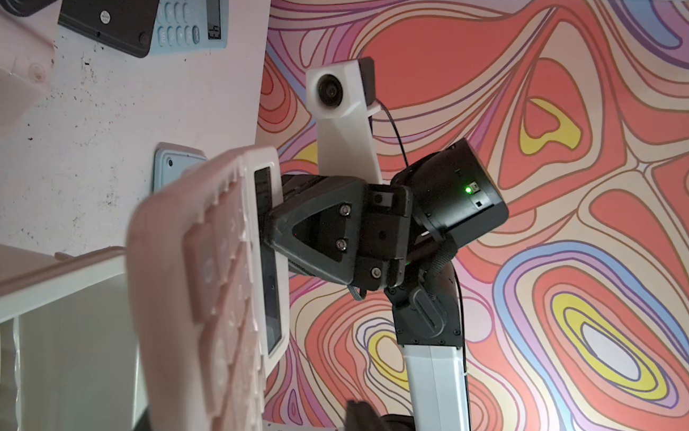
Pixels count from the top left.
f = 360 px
What's the extra depth of the surface at [522, 368] beyond the surface at [419, 421]? Answer in a sentence. -> That's about 36.8 cm.
So is the surface at [296, 198] further from the camera than 40 cm, would you say? -> no
How far would I have to move to get from the surface at [419, 421] to the surface at [675, 83] in a straight line? Answer in a sentence. -> I get 66.2 cm.
Between the surface at [604, 335] and the surface at [355, 140], which is further from where the shot was taken? Answer in a sentence. -> The farther one is the surface at [604, 335].
i need the depth for the surface at [202, 75]
Tell me briefly. -> 47.9 cm.
distance camera the surface at [675, 83]
Answer in a sentence. -> It's roughly 67.8 cm from the lens.
